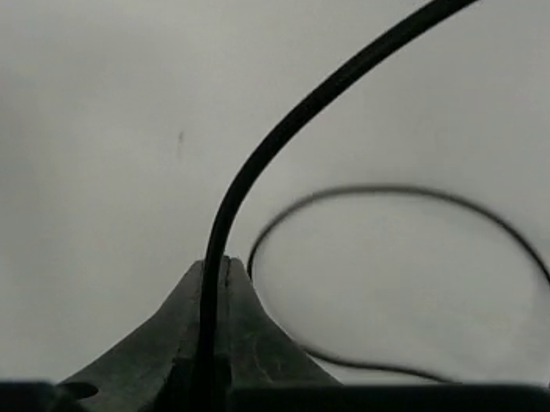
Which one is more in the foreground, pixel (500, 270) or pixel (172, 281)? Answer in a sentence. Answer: In the comparison between pixel (500, 270) and pixel (172, 281), the closer to the camera is pixel (500, 270).
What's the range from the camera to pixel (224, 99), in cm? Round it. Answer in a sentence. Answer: The depth of pixel (224, 99) is 30 cm.
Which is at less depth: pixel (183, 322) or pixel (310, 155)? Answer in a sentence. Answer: Weighing pixel (183, 322) against pixel (310, 155) for camera distance, the nearer is pixel (183, 322).
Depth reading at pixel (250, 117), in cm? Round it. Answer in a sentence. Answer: From the viewpoint of this photo, pixel (250, 117) is 29 cm away.
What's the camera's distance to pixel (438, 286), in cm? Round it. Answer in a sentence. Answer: Pixel (438, 286) has a depth from the camera of 25 cm.
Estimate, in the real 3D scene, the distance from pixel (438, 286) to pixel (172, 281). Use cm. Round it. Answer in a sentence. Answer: In the real scene, pixel (438, 286) and pixel (172, 281) are separated by 13 cm, point to point.
